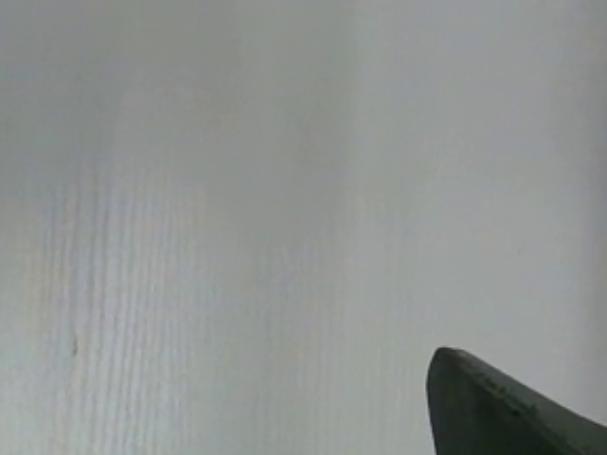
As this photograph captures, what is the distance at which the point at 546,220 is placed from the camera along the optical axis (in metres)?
0.40

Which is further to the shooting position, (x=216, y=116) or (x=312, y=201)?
(x=312, y=201)

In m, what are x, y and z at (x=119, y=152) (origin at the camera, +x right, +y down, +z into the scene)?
(-0.062, -0.025, 0.273)

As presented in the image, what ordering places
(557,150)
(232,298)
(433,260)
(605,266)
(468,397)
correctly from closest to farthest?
(468,397)
(232,298)
(433,260)
(557,150)
(605,266)

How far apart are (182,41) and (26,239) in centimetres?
8.7

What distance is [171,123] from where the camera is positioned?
0.931 ft

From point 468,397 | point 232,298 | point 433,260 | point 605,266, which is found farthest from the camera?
point 605,266

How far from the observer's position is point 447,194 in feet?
1.19

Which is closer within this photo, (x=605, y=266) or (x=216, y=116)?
(x=216, y=116)

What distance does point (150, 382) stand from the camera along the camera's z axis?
0.941 feet

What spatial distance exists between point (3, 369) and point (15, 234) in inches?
1.74

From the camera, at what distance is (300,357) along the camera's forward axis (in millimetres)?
325

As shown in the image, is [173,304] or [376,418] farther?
[376,418]

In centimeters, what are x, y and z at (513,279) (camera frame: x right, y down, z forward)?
(9.4, 2.4, 39.2)

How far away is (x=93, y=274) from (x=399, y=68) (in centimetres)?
15.1

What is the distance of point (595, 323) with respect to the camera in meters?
0.43

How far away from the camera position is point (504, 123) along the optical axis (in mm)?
380

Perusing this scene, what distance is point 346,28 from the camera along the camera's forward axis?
32.5 centimetres

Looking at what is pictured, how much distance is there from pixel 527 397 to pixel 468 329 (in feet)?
0.85

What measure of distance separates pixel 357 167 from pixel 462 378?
8.06 inches

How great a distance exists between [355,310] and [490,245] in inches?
3.11

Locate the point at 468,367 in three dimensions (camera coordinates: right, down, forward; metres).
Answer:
(0.026, 0.023, 0.136)

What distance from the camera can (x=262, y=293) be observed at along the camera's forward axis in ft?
1.02
